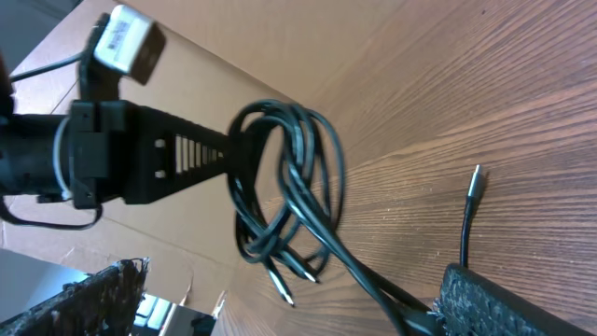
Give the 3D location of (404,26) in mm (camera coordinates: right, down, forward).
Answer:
(203, -262, 562)

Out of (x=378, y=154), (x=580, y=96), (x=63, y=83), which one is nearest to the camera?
(x=580, y=96)

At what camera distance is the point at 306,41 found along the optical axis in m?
0.811

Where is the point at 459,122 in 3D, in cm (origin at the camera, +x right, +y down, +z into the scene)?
(17.2, -4.6, 31.7)

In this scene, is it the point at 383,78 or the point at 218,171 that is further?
the point at 383,78

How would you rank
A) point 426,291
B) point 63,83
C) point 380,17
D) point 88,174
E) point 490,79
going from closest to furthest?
1. point 88,174
2. point 426,291
3. point 490,79
4. point 380,17
5. point 63,83

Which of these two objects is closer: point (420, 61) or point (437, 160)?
point (437, 160)

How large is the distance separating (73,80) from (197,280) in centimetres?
69.1

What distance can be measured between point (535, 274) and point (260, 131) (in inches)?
8.24

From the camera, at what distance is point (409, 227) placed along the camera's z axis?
318 millimetres

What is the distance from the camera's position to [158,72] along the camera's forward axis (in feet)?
3.225

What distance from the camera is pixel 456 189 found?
28.2 centimetres

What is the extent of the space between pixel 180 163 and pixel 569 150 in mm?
271

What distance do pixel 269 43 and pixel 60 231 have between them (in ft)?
2.485

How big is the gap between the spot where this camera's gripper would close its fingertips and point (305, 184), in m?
0.070

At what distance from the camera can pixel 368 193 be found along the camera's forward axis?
422mm

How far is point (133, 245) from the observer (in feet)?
2.760

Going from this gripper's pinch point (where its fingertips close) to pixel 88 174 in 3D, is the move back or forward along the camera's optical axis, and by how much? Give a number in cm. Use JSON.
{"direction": "forward", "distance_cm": 8.3}

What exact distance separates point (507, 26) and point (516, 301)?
0.345 m

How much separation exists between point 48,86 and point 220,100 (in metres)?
0.485

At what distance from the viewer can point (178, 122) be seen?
0.212 m

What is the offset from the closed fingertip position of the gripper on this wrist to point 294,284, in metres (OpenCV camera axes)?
(-0.002, 0.166, 0.423)

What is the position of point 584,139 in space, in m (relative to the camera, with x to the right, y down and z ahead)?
(0.193, -0.018, 0.201)

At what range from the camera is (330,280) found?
0.415m

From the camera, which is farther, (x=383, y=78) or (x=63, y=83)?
(x=63, y=83)

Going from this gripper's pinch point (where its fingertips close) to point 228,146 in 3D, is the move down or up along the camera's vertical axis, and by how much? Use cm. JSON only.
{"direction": "up", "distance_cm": 5.0}

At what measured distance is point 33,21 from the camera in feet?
8.045
